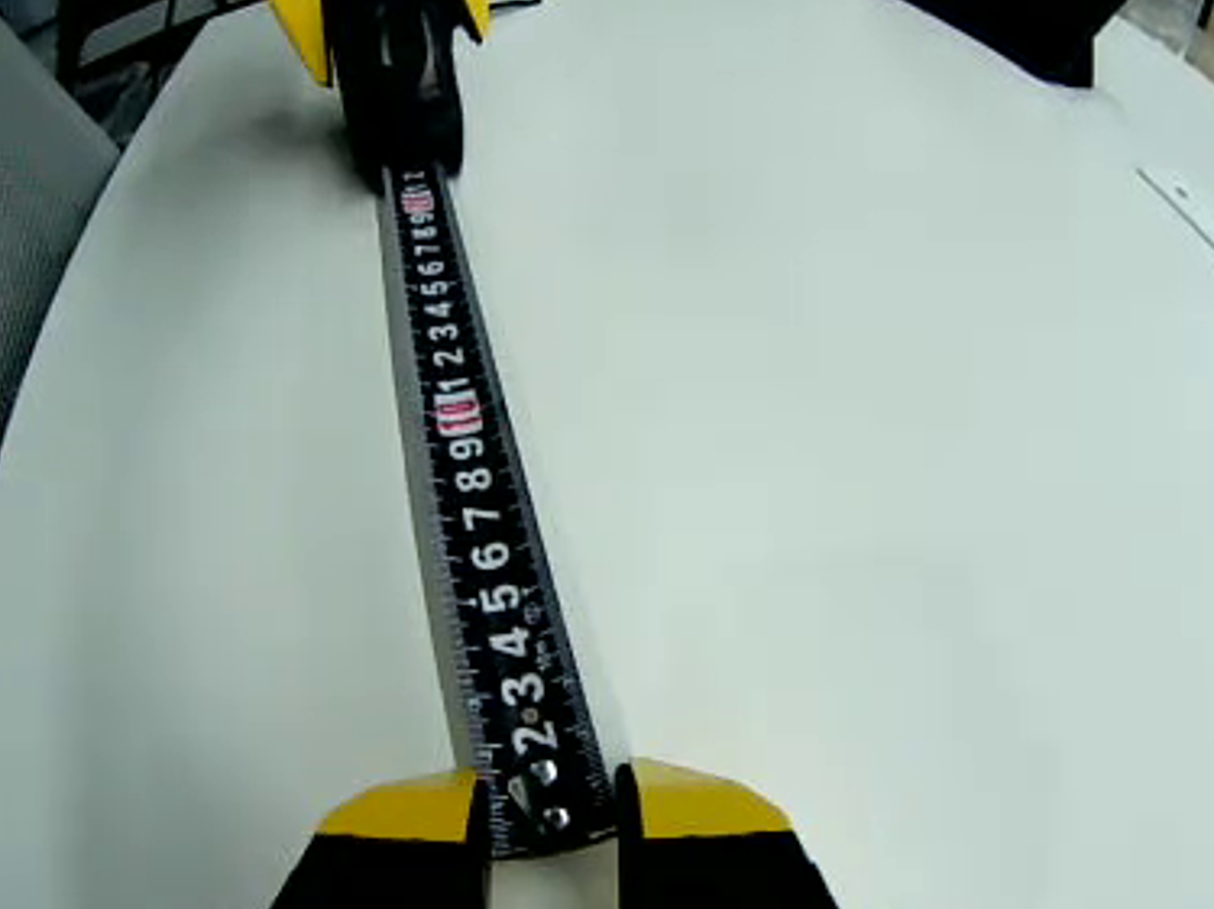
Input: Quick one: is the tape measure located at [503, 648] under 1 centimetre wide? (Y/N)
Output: N
